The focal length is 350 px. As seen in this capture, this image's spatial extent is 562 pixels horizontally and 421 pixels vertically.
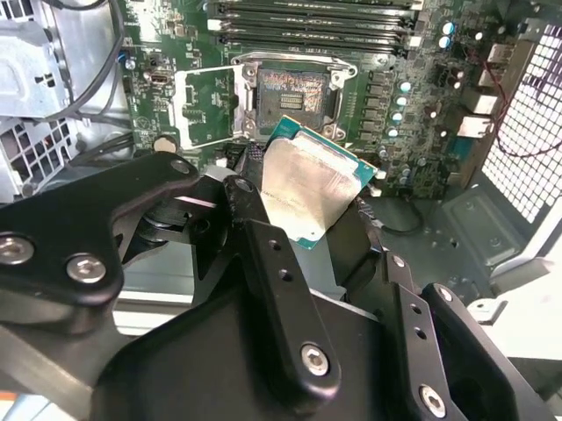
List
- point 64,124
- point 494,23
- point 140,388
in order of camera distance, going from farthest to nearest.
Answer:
point 64,124
point 494,23
point 140,388

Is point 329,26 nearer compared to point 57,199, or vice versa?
point 57,199

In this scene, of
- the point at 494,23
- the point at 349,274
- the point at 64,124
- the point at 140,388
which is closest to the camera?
the point at 140,388

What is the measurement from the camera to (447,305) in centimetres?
10.4

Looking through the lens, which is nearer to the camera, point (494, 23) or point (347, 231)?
point (347, 231)

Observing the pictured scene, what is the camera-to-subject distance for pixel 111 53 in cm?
25.3

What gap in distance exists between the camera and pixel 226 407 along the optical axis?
0.06 meters

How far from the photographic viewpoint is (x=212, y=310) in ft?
0.23

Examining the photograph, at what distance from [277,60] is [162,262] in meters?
0.18

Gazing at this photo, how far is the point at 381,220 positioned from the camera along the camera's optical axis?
323 mm

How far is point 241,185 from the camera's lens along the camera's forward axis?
0.11 meters

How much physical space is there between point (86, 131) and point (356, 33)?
0.26m

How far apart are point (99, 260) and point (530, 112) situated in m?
0.28

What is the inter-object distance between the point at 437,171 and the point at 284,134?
0.25 meters

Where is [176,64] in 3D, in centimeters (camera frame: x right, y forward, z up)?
(-8.4, 28.3, 11.8)

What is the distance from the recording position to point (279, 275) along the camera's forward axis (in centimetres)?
7.8

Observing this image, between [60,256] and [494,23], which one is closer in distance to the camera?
[60,256]

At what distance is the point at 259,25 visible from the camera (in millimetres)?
263

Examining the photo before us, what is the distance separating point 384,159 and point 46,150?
29.5 centimetres

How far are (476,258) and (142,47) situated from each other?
0.989 ft

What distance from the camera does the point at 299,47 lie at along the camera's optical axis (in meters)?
0.27

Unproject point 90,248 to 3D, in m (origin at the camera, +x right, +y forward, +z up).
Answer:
(-0.035, 0.064, -0.007)

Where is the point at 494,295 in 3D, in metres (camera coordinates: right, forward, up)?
(0.140, 0.224, -0.056)
